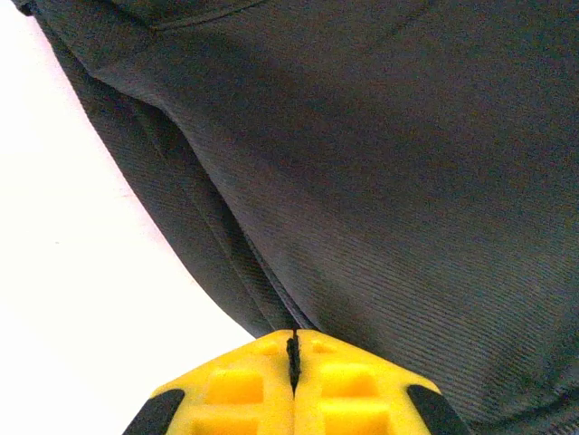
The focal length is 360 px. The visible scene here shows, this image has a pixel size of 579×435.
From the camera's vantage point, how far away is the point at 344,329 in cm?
10.4

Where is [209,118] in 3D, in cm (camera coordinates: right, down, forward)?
(-2.9, -3.5, 12.6)

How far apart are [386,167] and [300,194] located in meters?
0.042

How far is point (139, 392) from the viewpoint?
15.7cm

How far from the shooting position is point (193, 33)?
151 mm

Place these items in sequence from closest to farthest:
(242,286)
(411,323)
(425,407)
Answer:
(425,407) < (411,323) < (242,286)

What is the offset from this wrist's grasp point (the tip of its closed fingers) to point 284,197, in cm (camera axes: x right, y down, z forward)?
(-0.3, -4.1, 2.5)

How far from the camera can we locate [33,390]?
15.1cm

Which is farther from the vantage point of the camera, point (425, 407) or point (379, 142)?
point (379, 142)

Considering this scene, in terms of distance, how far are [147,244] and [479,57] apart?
0.180m

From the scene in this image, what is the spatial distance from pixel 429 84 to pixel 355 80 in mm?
36

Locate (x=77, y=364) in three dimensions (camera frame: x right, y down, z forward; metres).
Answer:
(-0.092, 0.064, 0.152)

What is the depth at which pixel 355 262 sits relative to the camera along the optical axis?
10.8cm

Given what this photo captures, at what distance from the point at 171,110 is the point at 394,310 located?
0.098m

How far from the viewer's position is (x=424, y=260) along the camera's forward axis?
11.6cm

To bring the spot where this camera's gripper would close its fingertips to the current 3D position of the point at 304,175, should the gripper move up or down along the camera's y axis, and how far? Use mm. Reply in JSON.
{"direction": "up", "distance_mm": 50}

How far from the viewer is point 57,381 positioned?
0.152 m

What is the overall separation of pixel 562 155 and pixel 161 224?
0.574 feet

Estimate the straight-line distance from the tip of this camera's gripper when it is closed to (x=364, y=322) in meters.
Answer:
0.022

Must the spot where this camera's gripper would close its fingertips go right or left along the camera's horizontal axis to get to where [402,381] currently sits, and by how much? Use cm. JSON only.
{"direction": "right", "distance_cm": 1.9}

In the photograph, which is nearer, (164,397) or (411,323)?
(164,397)

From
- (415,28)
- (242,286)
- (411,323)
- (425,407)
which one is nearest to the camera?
(425,407)

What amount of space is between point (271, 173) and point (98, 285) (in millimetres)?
93

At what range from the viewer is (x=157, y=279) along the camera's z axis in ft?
0.509

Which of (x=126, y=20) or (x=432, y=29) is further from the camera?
(x=432, y=29)

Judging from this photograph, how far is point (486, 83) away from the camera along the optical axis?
0.561ft

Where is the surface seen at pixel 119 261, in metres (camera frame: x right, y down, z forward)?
(-0.073, 0.019, 0.152)
